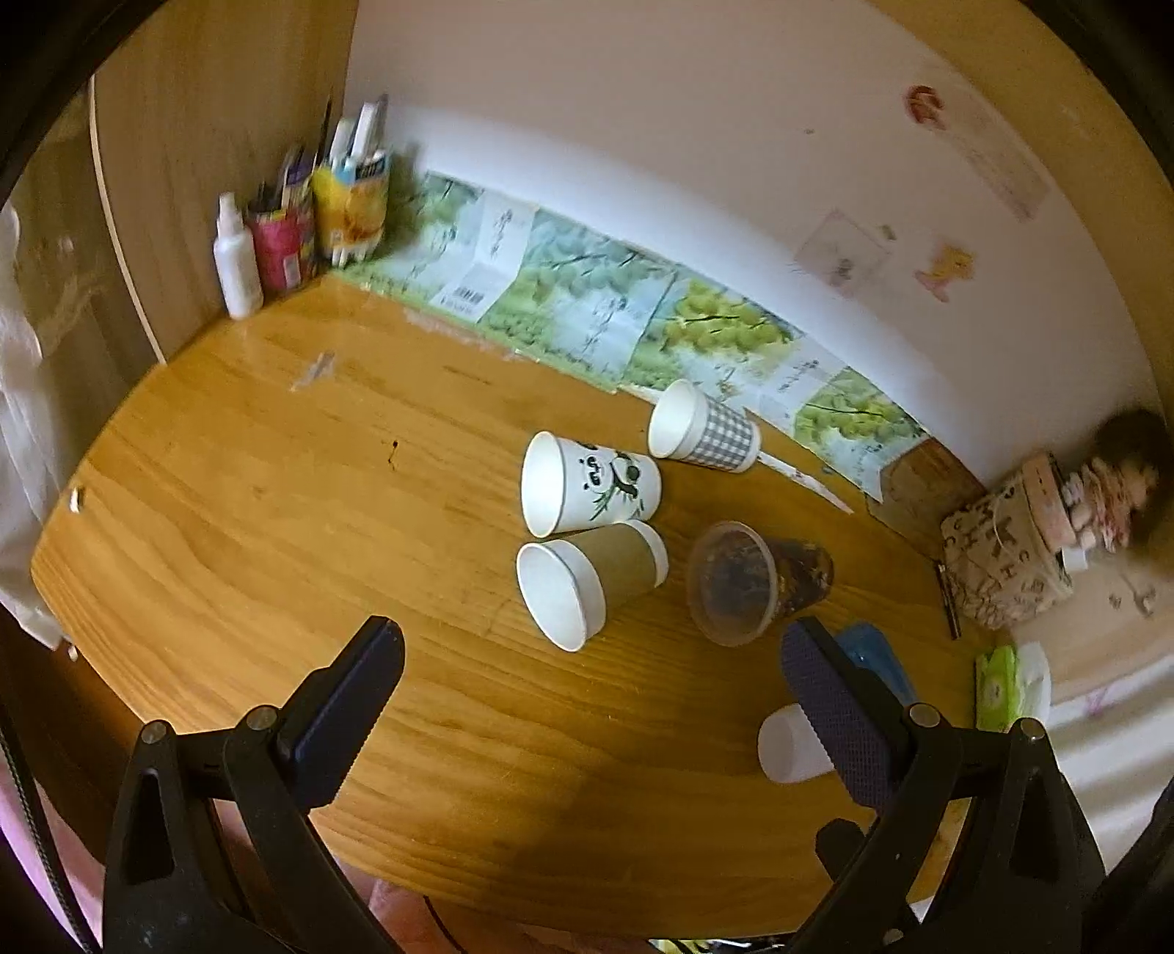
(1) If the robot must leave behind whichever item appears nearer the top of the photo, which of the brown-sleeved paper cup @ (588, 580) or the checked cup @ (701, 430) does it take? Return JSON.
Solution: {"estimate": "the brown-sleeved paper cup"}
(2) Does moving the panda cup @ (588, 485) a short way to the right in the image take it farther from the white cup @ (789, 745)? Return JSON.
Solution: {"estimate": "no"}
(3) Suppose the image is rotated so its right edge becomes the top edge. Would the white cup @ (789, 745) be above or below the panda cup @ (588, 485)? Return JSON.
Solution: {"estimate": "above"}
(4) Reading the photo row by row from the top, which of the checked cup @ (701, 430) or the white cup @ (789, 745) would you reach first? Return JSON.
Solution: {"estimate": "the checked cup"}
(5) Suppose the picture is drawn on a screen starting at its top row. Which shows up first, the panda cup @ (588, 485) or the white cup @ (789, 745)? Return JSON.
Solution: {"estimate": "the panda cup"}
